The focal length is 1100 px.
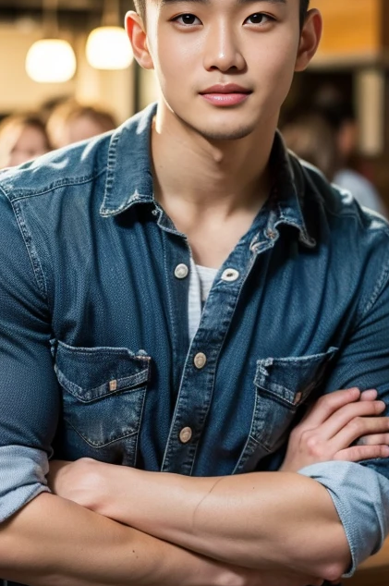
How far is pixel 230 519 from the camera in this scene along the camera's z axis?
48.8 inches

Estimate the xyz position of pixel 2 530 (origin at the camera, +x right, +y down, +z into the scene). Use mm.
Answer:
(-204, 252, 1175)

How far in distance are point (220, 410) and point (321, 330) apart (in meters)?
0.16

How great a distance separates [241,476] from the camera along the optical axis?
1275 millimetres

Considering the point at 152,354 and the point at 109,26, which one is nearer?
the point at 152,354

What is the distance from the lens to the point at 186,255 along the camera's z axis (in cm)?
130

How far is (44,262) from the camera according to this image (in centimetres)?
121

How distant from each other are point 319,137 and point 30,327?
3380 mm

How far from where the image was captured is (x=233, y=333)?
4.31 feet

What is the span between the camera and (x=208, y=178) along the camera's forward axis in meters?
1.31

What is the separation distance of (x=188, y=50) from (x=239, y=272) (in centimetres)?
27

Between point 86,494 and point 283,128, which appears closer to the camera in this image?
point 86,494

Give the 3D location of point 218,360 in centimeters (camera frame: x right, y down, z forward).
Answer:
(3, 8, 131)

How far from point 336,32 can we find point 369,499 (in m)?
4.70

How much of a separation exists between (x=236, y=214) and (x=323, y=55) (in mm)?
4407

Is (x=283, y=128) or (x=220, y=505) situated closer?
(x=220, y=505)

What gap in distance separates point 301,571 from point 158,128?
55cm

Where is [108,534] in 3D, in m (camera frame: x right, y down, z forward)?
(-0.09, 0.26, 1.21)

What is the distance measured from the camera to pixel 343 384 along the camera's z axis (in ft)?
4.53

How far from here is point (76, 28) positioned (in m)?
9.59

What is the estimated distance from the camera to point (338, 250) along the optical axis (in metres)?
1.37
